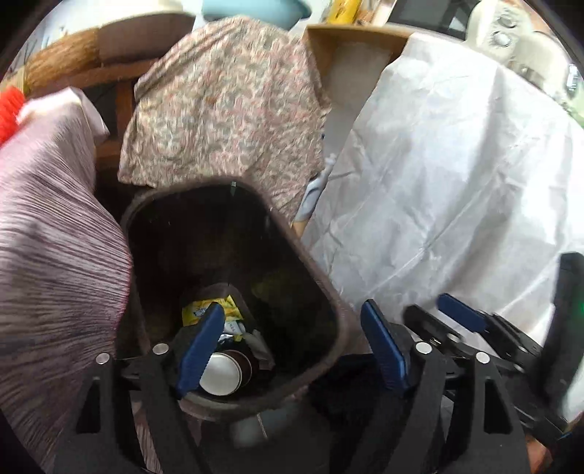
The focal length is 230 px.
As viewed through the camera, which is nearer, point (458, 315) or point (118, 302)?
point (118, 302)

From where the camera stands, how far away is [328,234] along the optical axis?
1.764ft

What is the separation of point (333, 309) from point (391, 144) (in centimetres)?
30.8

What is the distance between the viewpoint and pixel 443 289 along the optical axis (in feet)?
0.978

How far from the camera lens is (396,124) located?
1.097ft

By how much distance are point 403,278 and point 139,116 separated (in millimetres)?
699

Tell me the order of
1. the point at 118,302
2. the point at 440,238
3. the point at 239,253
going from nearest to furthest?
the point at 118,302
the point at 440,238
the point at 239,253

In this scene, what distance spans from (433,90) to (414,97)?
0.138 ft

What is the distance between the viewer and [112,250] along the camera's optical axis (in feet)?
0.367

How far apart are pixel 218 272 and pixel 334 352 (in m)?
0.349

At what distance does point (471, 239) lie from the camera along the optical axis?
0.824ft

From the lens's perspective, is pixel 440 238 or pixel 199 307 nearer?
pixel 440 238

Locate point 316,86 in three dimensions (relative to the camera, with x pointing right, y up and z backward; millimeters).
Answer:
(69, 470, -541)

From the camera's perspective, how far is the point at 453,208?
28.2 centimetres

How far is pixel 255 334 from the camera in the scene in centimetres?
43.0

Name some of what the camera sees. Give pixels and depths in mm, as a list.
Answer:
- paper cup [223, 374]: 254 mm
- brown bin [329, 292]: 246 mm

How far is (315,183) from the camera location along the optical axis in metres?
0.780

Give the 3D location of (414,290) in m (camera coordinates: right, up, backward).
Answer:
(0.216, -0.081, -0.351)
